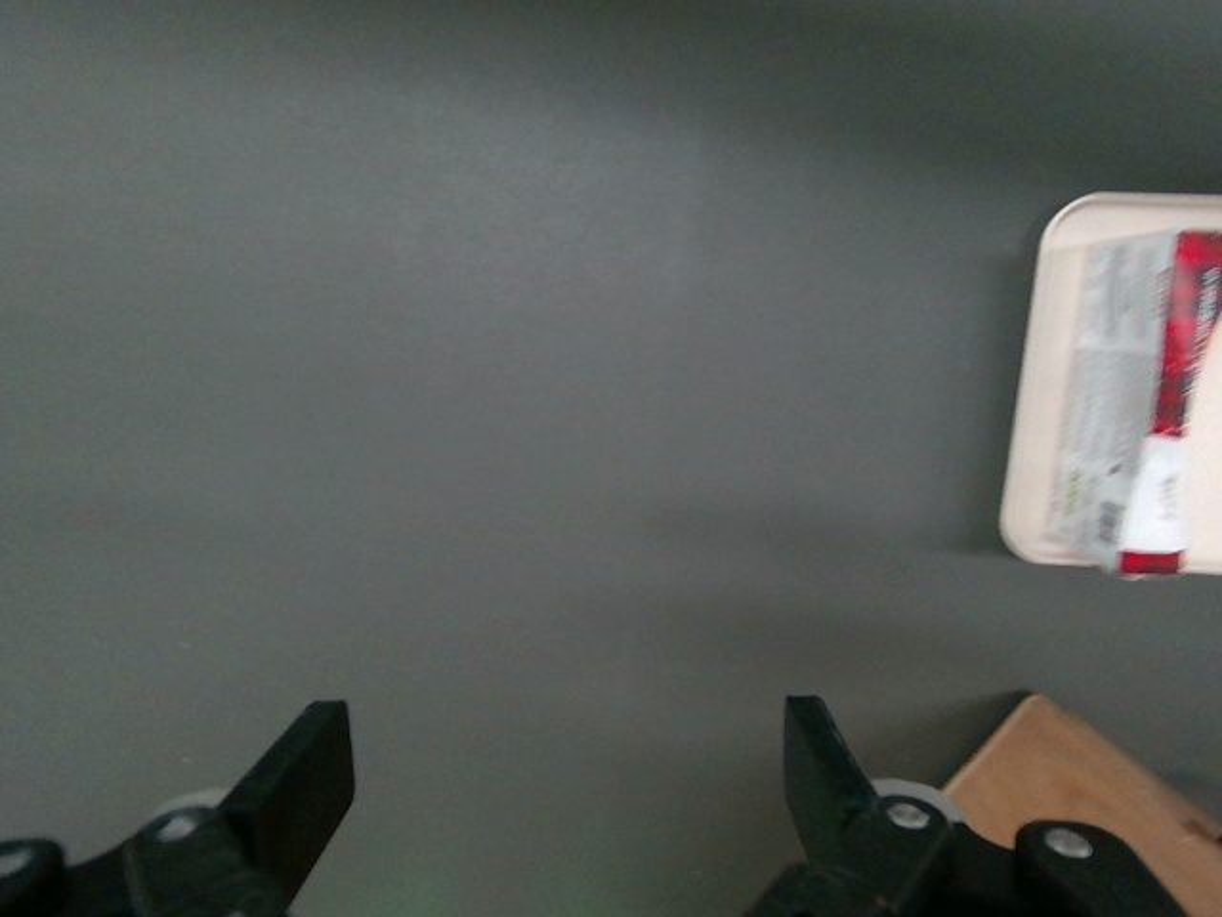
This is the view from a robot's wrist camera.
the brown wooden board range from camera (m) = 0.534
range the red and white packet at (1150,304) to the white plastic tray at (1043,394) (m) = 0.096
